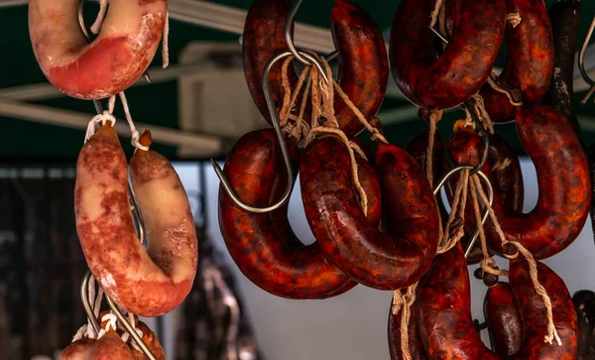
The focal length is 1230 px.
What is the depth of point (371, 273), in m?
1.036
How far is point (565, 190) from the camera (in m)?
1.202
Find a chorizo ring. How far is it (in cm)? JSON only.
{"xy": [118, 233], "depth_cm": 95.4}
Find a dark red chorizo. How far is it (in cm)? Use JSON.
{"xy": [265, 232], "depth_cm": 108.9}
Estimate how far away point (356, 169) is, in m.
1.065
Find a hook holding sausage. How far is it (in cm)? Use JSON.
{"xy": [279, 139], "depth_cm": 107.5}
